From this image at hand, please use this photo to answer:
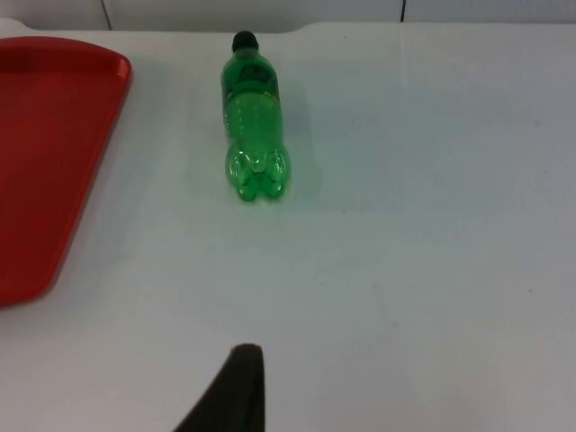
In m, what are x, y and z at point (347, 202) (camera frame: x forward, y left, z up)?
(0.521, -0.058, 0.027)

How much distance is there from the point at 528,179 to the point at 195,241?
32.2 cm

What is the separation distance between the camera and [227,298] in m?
0.46

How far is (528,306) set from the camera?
44.1 centimetres

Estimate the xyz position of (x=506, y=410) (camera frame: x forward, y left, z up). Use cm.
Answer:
(38.7, -15.3, -12.6)

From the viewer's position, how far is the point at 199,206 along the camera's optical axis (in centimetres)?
52.4

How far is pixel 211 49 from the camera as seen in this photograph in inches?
27.48

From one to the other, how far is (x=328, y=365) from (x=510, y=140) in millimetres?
317

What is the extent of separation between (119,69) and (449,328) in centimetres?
47.7

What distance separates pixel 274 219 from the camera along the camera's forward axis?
511mm

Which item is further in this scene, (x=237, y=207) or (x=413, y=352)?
(x=237, y=207)

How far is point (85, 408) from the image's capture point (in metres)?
0.40

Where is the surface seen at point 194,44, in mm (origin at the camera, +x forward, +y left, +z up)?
(705, 118, 239)

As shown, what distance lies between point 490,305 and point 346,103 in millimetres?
286

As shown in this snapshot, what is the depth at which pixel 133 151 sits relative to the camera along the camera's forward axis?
57.8 cm

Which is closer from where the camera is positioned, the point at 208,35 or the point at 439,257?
the point at 439,257

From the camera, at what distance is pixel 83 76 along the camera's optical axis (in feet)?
2.17

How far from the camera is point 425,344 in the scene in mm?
422

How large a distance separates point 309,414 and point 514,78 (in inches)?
18.17

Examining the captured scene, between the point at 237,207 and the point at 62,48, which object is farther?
the point at 62,48

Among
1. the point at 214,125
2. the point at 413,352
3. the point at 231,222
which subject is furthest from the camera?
the point at 214,125

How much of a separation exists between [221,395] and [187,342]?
35.2cm

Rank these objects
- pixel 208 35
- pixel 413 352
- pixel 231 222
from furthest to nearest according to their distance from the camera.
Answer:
1. pixel 208 35
2. pixel 231 222
3. pixel 413 352
